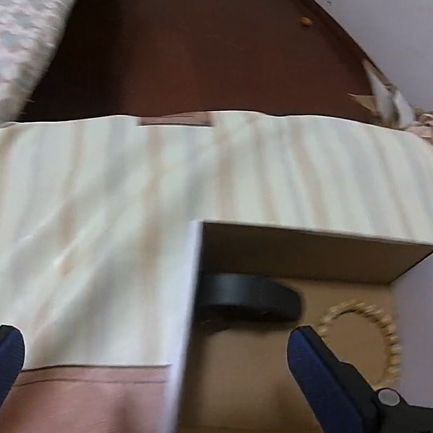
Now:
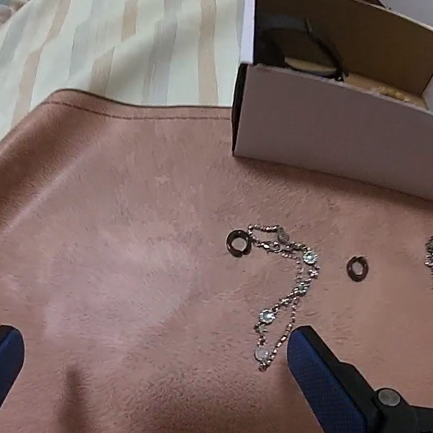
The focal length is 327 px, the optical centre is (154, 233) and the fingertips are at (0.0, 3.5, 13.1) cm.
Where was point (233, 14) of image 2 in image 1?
[181, 212]
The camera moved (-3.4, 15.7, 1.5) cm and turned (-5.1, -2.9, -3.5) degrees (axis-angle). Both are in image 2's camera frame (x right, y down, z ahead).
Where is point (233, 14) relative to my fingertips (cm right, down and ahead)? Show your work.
In image 1: (181, 212)
Lens distortion: too large to triangulate
Depth by eye ≈ 23.7 cm
Right of the camera ≈ 7.0 cm
Down from the camera ≈ -19.6 cm
Offset = (right, down, depth) − fingertips = (7.0, -19.6, 23.7) − (0.0, 3.5, 13.1) = (7.0, -23.1, 10.6) cm
Between the fingers? no
